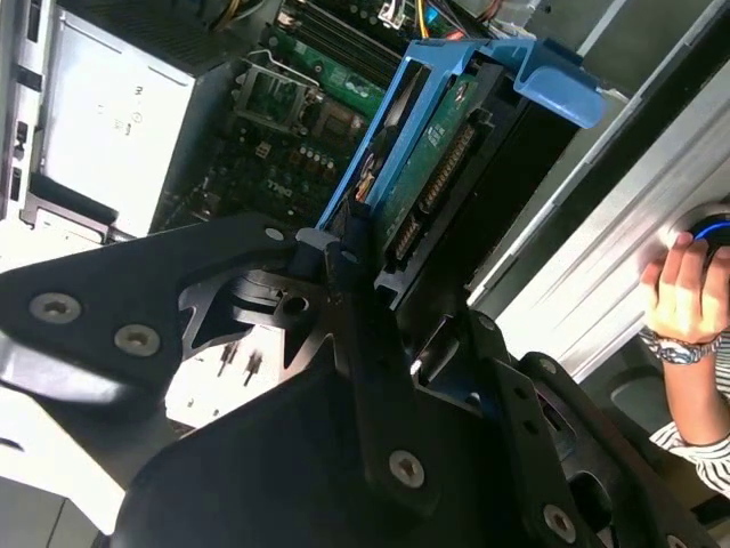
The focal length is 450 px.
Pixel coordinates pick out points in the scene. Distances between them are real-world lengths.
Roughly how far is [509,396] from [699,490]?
2.452m

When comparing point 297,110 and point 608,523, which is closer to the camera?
point 608,523

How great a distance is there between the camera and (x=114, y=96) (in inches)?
10.92

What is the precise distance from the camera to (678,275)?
1.503 ft

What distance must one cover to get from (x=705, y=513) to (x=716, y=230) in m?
2.066

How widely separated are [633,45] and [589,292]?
0.964 feet

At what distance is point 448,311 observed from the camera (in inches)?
4.98

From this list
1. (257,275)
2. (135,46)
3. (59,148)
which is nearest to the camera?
(257,275)

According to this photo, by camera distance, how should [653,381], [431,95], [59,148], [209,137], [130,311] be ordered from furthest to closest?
[653,381] → [209,137] → [59,148] → [431,95] → [130,311]

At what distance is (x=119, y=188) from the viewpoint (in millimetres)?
311

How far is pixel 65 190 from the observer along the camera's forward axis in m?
0.313

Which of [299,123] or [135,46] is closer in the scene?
[135,46]

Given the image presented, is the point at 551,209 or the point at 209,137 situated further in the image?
the point at 209,137

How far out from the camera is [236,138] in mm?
428

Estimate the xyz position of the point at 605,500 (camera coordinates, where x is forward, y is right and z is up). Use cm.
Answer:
(8.8, 4.8, -4.5)

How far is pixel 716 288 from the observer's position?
434 mm

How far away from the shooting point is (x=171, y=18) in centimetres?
34.2

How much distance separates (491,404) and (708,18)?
0.270m

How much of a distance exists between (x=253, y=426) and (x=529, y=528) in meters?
0.043

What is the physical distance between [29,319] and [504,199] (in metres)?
0.100

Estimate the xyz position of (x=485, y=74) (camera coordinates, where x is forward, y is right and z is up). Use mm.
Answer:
(114, 31, 50)

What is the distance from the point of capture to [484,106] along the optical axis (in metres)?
0.106

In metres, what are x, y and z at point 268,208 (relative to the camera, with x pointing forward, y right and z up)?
(0.467, -0.097, 0.065)
